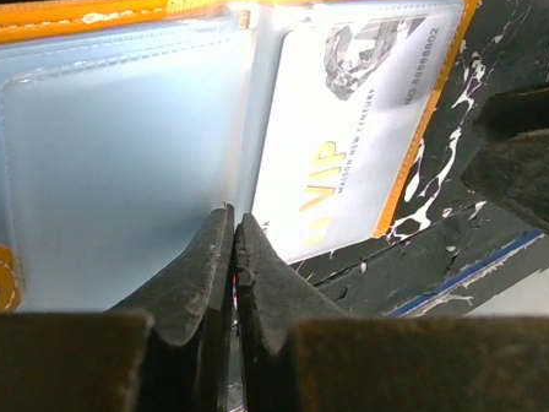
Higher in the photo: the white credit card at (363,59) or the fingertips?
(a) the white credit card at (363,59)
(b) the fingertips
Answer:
a
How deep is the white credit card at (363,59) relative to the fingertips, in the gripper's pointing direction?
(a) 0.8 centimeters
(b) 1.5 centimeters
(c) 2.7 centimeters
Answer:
c
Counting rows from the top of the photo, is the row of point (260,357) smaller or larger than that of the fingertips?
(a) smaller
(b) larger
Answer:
b
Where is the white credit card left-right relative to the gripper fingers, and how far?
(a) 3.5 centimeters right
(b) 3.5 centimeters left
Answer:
a
